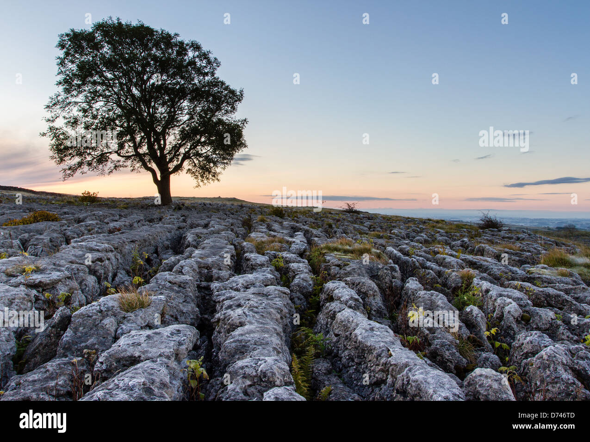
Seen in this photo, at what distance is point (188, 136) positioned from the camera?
108 ft

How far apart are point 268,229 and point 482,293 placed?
47.4 ft

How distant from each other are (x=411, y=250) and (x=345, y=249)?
3.36 meters

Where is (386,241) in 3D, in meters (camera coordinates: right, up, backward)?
(5.66, -1.28, -19.30)

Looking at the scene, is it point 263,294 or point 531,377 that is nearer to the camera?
point 531,377

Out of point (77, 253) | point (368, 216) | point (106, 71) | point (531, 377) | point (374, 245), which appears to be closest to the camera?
point (531, 377)

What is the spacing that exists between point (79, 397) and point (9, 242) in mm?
10470

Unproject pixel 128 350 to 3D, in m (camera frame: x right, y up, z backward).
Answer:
(-3.00, -2.34, -5.64)

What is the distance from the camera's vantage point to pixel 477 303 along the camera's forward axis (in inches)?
379

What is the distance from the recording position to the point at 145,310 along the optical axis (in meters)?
7.43

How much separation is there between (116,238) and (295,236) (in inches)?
384

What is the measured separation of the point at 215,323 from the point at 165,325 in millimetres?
1156

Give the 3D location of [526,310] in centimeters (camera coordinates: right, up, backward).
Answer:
(644, -249, -863)

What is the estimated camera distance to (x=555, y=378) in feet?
18.9

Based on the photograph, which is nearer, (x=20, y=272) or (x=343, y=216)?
(x=20, y=272)

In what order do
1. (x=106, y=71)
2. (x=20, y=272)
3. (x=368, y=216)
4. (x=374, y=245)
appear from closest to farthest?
(x=20, y=272), (x=374, y=245), (x=106, y=71), (x=368, y=216)

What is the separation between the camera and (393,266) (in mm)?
12448

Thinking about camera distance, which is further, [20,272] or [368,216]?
[368,216]

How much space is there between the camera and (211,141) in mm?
33599

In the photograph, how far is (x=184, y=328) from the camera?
22.2ft

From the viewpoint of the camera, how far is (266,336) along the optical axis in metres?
6.54

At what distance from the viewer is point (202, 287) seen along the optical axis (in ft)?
33.4

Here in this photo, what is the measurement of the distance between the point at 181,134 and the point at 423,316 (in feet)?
103
